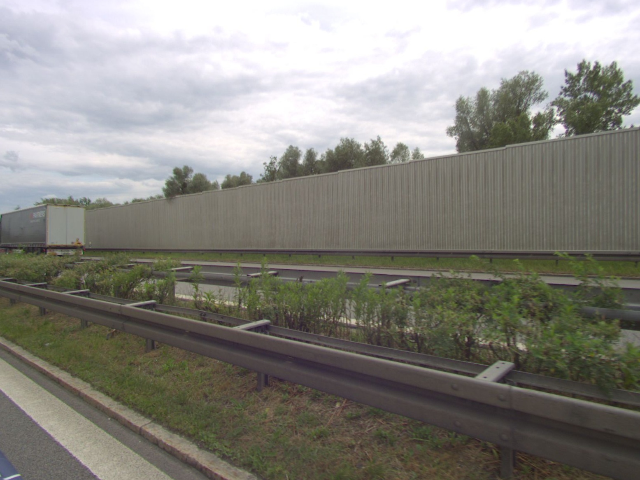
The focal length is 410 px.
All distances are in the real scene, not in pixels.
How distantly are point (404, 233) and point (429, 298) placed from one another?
618 inches

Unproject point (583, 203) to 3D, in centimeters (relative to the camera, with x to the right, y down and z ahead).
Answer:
(899, -123, 1438)

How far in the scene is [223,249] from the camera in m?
27.3

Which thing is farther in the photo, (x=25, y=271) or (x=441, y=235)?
(x=441, y=235)

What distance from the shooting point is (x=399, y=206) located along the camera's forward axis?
1883cm

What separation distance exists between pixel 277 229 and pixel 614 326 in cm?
2181

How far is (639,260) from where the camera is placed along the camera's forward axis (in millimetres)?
11990

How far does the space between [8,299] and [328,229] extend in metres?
14.5

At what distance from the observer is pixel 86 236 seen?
28.2 m

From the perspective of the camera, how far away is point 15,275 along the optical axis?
9425 millimetres

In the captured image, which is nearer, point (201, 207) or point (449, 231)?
point (449, 231)

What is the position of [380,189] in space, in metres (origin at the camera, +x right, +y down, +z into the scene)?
(2.83, -2.29, 19.40)

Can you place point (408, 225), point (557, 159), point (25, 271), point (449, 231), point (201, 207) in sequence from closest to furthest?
point (25, 271)
point (557, 159)
point (449, 231)
point (408, 225)
point (201, 207)

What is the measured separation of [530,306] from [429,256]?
13292 mm

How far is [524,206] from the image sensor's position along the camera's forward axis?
1555 centimetres

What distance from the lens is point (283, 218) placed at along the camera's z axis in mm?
23531

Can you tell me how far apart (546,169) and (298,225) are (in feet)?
40.2

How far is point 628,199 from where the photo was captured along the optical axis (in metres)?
13.6

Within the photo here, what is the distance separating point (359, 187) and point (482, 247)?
6.40 metres

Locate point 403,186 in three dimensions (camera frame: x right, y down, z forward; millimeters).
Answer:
(3746, -2358, 18646)

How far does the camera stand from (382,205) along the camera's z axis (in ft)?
63.5

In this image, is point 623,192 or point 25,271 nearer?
point 25,271

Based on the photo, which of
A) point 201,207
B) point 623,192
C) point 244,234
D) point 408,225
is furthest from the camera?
point 201,207
